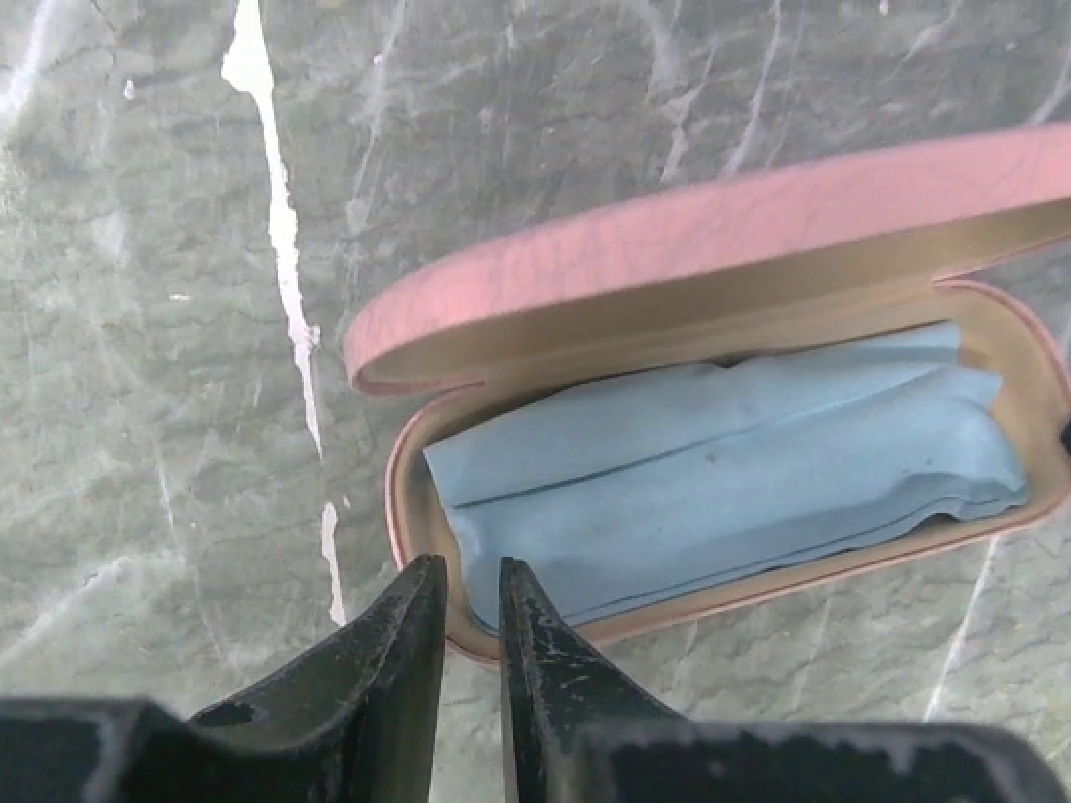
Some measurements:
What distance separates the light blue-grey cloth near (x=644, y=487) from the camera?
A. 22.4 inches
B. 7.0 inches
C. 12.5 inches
B
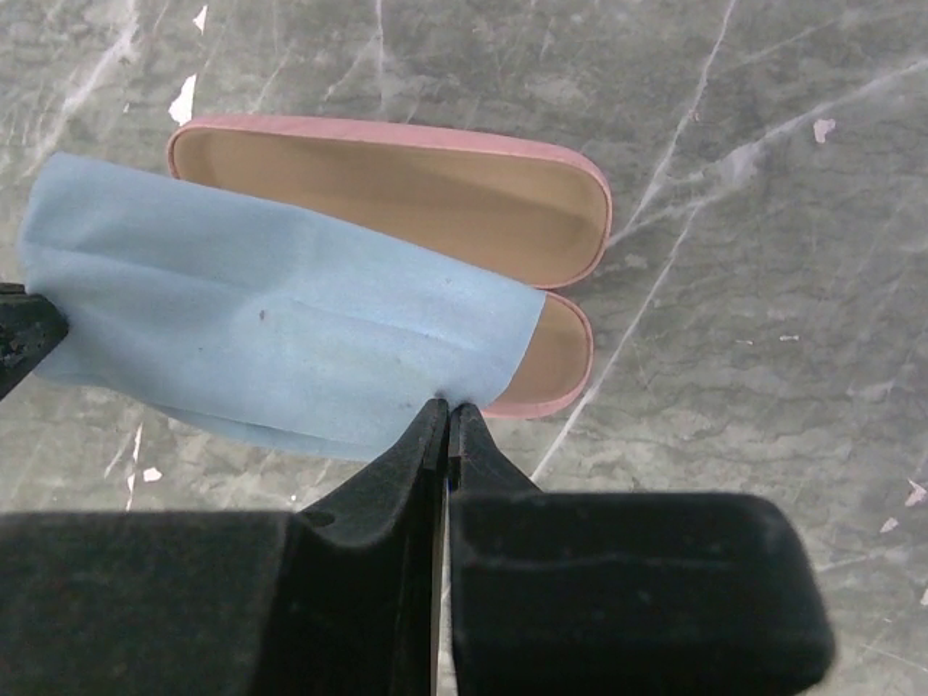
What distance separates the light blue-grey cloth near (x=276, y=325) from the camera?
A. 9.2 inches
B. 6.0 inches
B
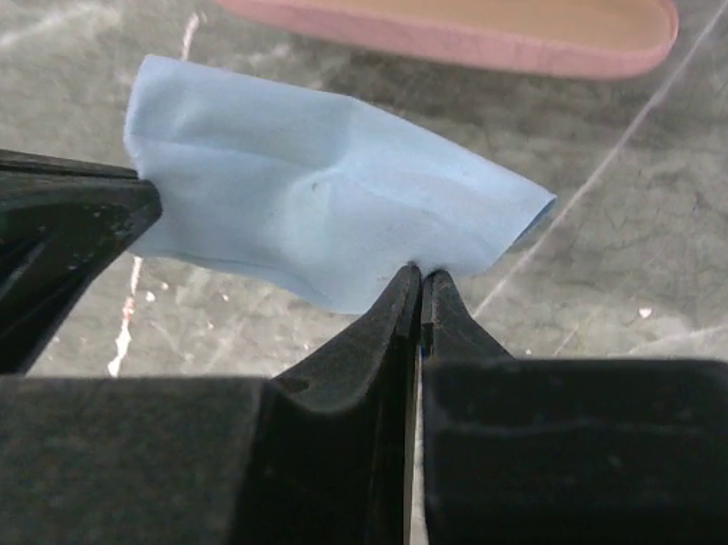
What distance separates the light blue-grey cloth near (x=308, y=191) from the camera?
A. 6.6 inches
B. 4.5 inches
A
